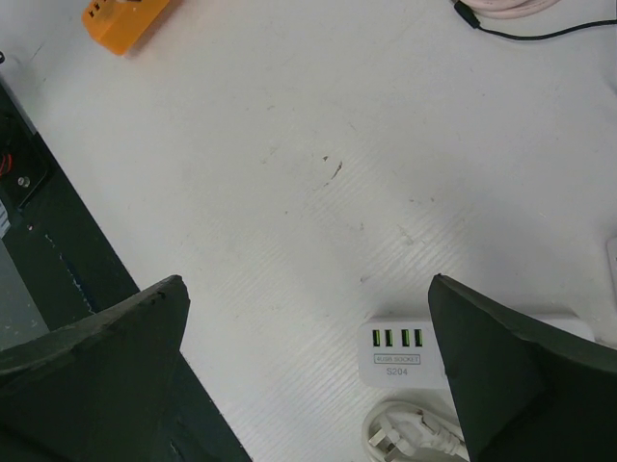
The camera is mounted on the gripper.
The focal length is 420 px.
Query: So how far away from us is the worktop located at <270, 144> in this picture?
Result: 39.3 cm
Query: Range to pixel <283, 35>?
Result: 40.0 cm
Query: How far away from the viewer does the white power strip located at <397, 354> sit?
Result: 30.7 cm
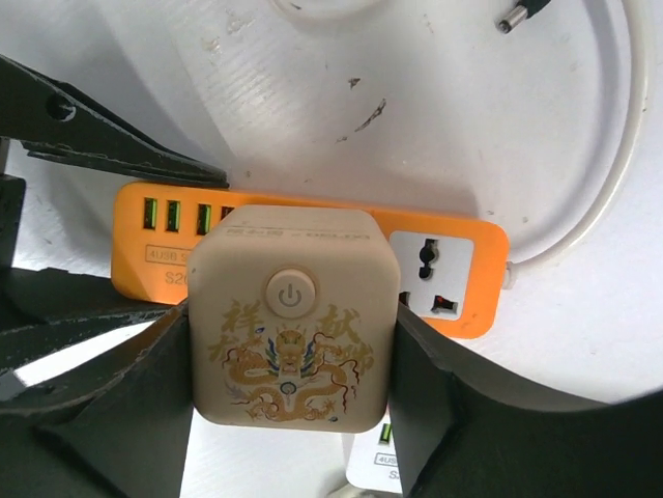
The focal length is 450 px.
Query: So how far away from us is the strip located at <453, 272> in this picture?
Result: 17.6 cm
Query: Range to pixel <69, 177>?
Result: 19.6 cm
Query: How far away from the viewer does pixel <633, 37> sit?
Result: 19.1 cm
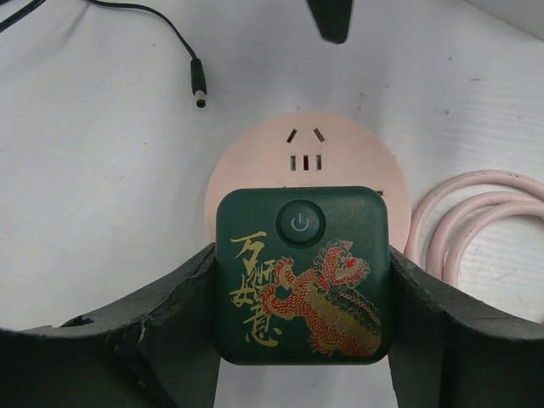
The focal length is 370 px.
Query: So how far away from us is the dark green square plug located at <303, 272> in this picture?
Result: 11.5 cm
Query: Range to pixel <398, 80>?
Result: 22.2 cm
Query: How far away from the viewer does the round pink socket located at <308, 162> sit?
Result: 18.5 cm
